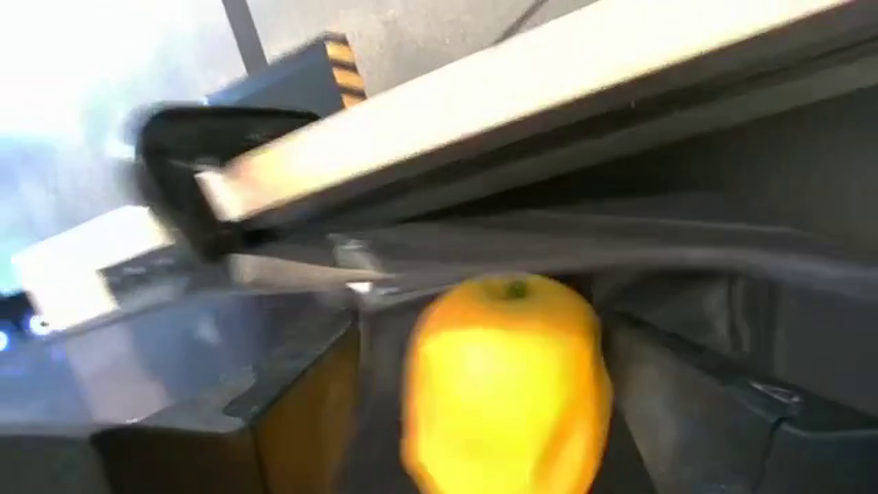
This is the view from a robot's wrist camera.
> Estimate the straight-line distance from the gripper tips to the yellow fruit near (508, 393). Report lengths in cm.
I estimate 1.9 cm.
